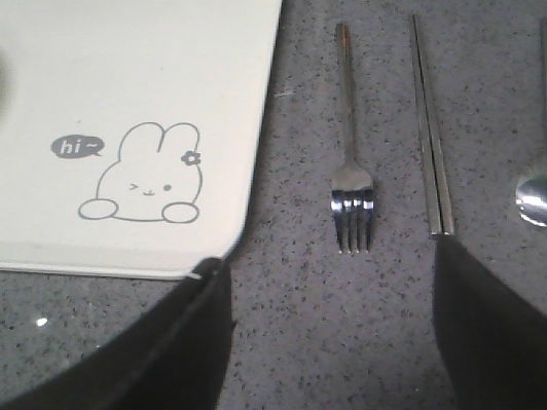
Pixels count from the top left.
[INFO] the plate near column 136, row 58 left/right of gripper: left
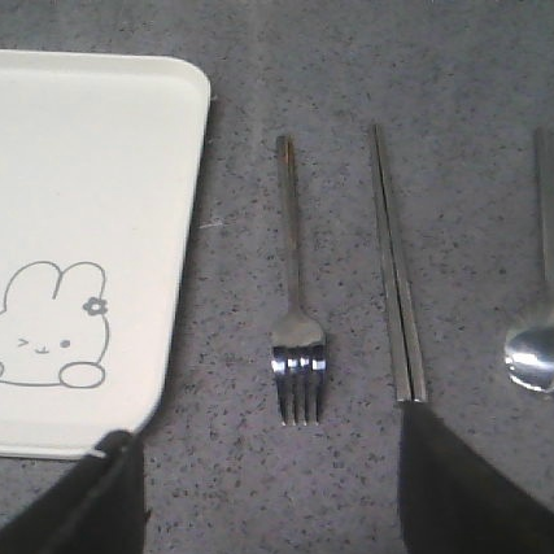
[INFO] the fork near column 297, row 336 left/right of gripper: right
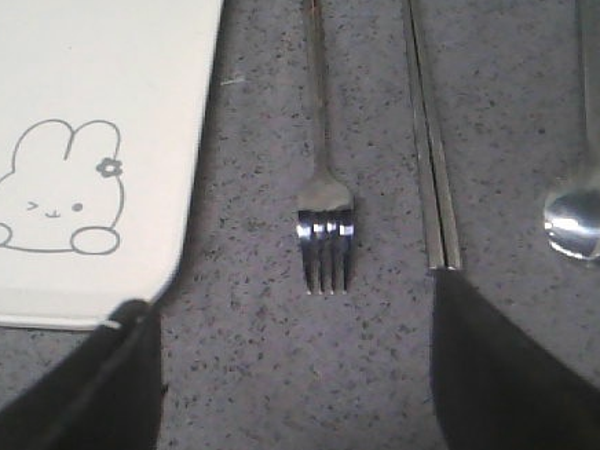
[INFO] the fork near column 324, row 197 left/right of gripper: right
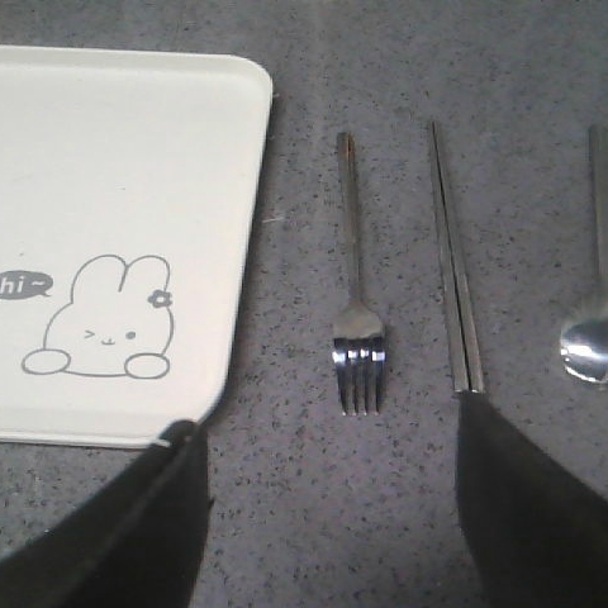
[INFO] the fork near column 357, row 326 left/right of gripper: right
